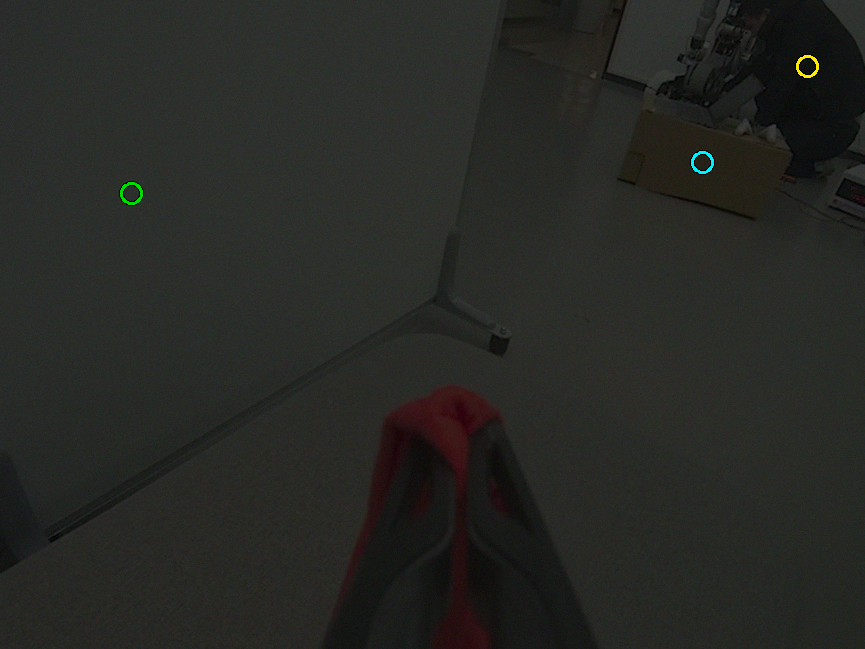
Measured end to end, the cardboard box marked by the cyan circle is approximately 0.6 m.
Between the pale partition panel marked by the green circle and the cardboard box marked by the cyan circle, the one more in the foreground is the pale partition panel.
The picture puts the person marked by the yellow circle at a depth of 2.9 m.
